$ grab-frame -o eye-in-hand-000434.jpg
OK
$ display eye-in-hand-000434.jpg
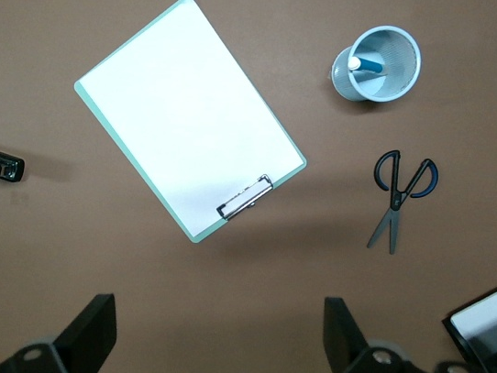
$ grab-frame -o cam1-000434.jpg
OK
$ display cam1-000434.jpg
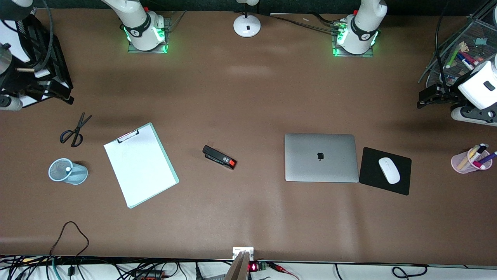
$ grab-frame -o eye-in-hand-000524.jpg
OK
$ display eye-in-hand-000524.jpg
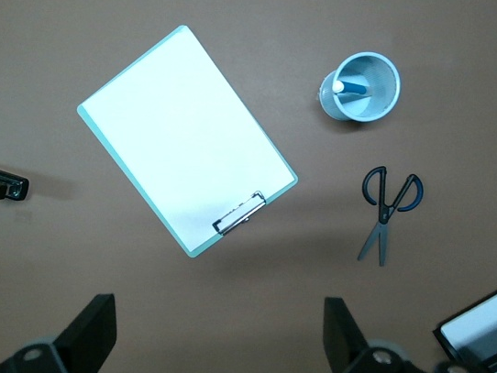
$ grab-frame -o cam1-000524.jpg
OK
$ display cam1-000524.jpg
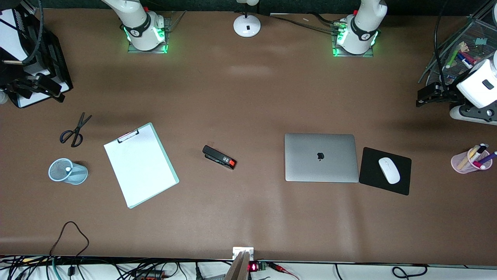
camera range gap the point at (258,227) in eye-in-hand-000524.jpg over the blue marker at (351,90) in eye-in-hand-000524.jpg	9.5cm
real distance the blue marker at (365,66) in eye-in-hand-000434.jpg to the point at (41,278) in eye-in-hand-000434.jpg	59.6cm
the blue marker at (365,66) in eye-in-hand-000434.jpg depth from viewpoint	44.7cm
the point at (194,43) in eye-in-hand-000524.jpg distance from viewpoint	54.8cm
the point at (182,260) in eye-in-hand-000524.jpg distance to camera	59.3cm
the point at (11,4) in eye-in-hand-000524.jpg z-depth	54.5cm
